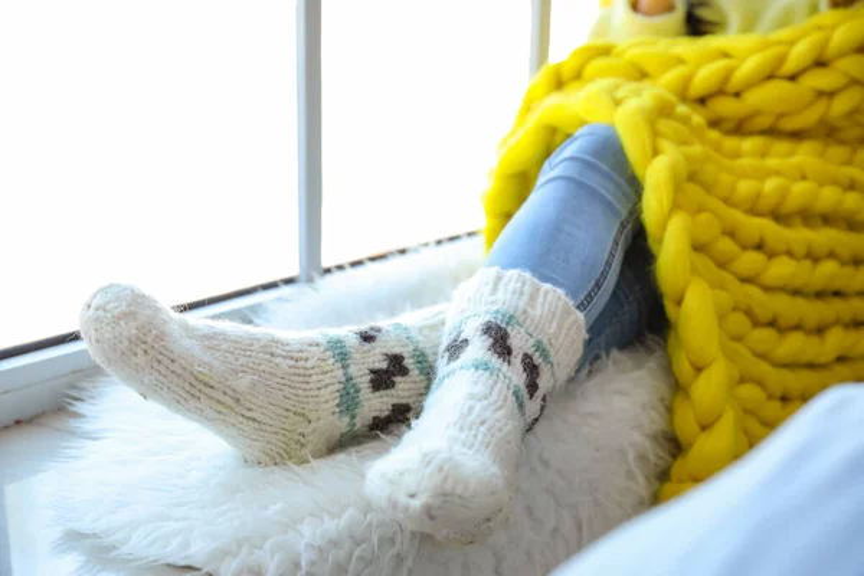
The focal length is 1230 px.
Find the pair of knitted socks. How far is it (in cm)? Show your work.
Pixel: (366, 389)
Opposite edges: (94, 354), (543, 406)
Span in pixels = sqrt((543 - 94)^2 + (406 - 354)^2) = 452 px
Real span: about 35.7 cm
Depth = focal length * real span / span in pixels = 1230 * 35.7 / 452 = 97.1 cm
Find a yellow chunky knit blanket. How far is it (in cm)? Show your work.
Pixel: (726, 212)
Opposite edges: (683, 39), (778, 424)
Span in pixels = sqrt((778 - 683)^2 + (424 - 39)^2) = 397 px
Real span: about 38.0 cm
Depth = focal length * real span / span in pixels = 1230 * 38.0 / 397 = 117.7 cm
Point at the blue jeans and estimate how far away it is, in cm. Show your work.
Pixel: (589, 239)
Opposite edges: (563, 144), (615, 346)
Span in pixels = sqrt((615 - 563)^2 + (346 - 144)^2) = 209 px
Real span: about 19.1 cm
Depth = focal length * real span / span in pixels = 1230 * 19.1 / 209 = 112.4 cm
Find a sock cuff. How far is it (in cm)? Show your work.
Pixel: (527, 310)
Opposite edges: (468, 280), (583, 343)
Span in pixels = sqrt((583 - 468)^2 + (343 - 280)^2) = 131 px
Real span: about 11.0 cm
Depth = focal length * real span / span in pixels = 1230 * 11.0 / 131 = 103.3 cm
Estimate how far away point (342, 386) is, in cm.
100.8
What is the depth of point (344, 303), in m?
1.294
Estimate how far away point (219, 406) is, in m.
0.955
